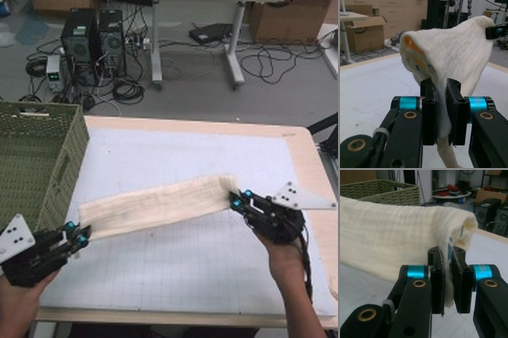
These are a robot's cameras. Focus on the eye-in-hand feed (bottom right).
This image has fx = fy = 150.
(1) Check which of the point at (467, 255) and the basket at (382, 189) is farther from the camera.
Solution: The basket at (382, 189)
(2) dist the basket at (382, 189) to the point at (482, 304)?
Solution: 0.698 metres
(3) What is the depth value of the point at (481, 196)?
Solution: 2.488 metres
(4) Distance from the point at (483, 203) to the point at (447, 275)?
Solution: 1.760 metres
